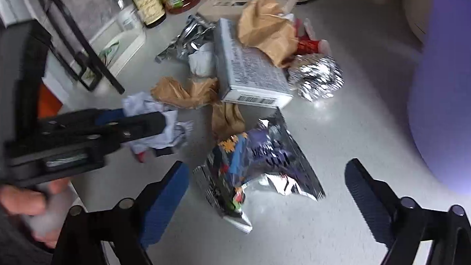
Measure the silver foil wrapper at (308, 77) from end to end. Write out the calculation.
Physical size: about 5.1 cm
Opposite edges: (288, 79), (341, 74)
Size in the image = sqrt((341 - 288)^2 + (79 - 74)^2) = 53 px
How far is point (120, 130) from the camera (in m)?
0.12
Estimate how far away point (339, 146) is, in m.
0.17
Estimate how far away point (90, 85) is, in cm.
24.3
